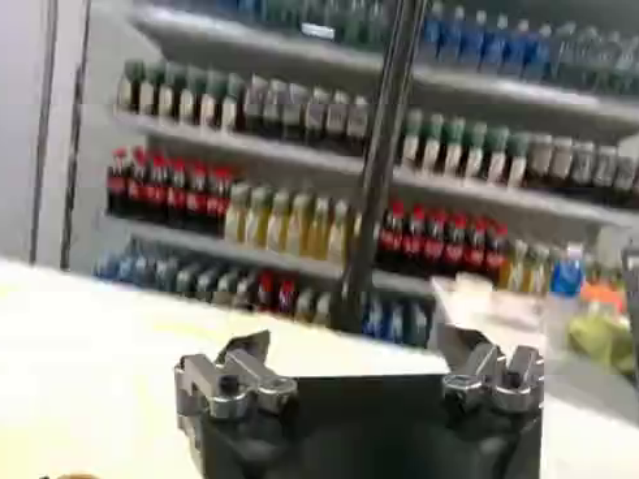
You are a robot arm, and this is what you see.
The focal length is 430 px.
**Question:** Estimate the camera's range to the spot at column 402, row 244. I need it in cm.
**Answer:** About 143.8cm.

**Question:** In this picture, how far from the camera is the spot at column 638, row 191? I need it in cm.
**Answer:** About 136.1cm.

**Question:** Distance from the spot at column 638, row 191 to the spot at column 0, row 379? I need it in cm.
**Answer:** About 168.3cm.

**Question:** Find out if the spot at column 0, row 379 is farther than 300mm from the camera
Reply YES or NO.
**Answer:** YES.

